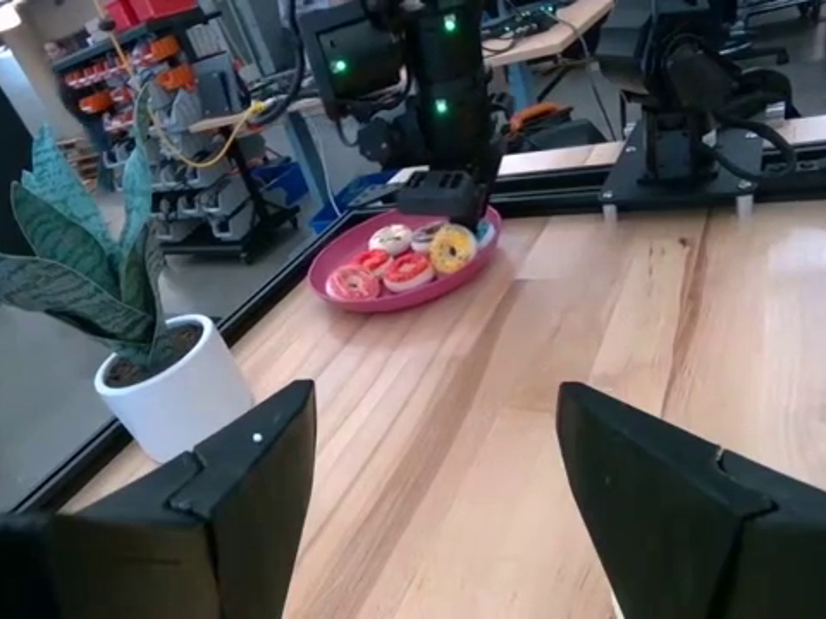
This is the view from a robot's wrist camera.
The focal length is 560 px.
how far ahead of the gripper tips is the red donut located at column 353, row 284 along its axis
411 mm
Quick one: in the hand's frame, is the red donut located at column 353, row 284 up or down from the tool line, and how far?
Down 98 mm
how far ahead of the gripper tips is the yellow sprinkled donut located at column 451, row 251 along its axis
408 mm
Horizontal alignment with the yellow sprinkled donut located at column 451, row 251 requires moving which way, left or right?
Right
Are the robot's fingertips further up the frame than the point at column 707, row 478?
Yes
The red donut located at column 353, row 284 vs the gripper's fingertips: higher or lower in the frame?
Higher
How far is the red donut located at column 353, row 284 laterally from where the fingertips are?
Left 46 mm
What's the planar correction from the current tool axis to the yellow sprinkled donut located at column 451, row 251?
Right 45 mm, down 65 mm
